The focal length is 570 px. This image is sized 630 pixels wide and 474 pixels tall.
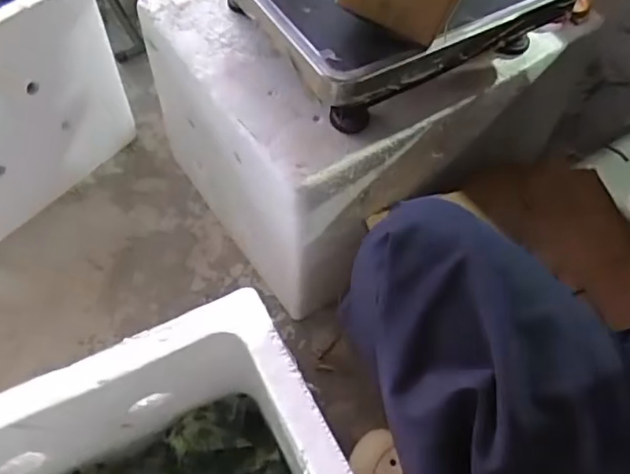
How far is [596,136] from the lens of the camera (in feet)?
3.498

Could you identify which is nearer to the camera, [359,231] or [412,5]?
[412,5]

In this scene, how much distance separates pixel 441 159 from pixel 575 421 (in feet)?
1.292

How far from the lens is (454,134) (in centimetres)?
67.8

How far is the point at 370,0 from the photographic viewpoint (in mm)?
504

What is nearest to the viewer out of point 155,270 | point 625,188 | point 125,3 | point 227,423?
point 227,423

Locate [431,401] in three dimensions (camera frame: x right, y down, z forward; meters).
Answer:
(0.080, 0.111, 0.398)

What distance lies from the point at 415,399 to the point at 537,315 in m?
0.103

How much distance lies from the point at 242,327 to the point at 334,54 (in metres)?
0.260

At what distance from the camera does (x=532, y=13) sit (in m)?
0.590

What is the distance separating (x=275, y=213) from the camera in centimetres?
64.9

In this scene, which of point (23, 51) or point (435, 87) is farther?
point (23, 51)

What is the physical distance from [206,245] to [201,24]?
1.140 feet

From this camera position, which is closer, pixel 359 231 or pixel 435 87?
pixel 435 87

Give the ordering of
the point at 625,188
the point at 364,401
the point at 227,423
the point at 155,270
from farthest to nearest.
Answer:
the point at 625,188 > the point at 155,270 > the point at 364,401 > the point at 227,423

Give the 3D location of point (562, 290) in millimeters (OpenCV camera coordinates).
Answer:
(180, 39, 415)

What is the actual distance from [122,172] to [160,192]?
7.9cm

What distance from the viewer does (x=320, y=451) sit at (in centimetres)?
43.2

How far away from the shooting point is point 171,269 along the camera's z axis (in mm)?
871

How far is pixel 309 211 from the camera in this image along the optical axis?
0.596 m

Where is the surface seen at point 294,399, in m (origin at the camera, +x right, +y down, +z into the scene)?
(-0.015, 0.124, 0.453)

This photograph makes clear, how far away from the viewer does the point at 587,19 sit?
28.77 inches

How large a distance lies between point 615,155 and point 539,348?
0.780 meters
